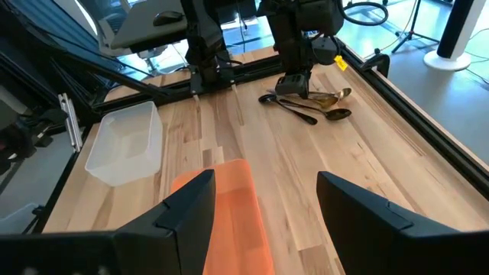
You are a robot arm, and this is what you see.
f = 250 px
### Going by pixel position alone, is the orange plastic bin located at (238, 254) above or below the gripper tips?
Below

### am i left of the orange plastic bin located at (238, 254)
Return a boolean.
False

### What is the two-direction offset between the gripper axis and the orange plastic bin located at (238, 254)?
Left 2.6 cm, down 23.0 cm

